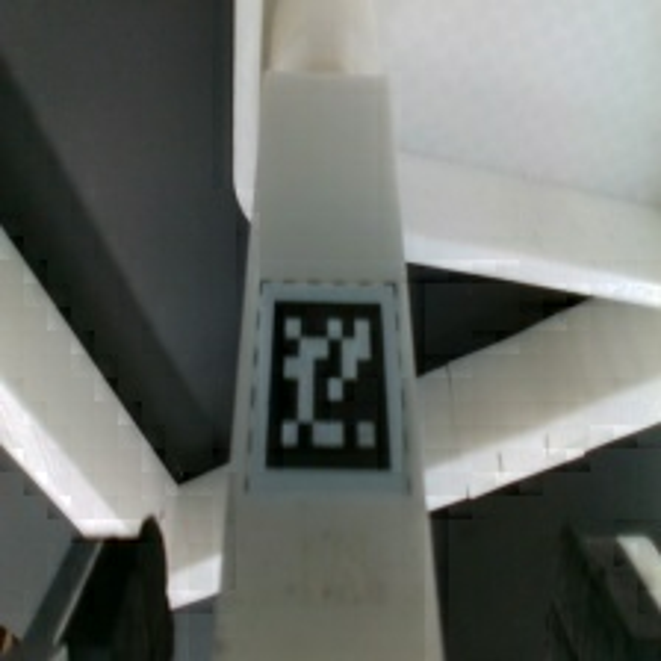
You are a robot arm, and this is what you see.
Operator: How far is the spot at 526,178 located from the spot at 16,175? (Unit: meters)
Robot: It comes to 0.190 m.
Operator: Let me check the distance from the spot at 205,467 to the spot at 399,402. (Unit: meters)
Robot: Around 0.196 m, point to point.
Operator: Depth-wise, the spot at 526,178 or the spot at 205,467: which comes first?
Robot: That would be the spot at 526,178.
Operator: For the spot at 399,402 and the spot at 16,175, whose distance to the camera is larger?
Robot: That's the spot at 16,175.
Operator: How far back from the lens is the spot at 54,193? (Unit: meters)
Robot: Close to 0.175 m.
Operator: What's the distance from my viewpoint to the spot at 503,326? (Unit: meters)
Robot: About 0.216 m.
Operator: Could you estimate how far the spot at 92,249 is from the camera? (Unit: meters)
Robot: 0.187 m from the camera.
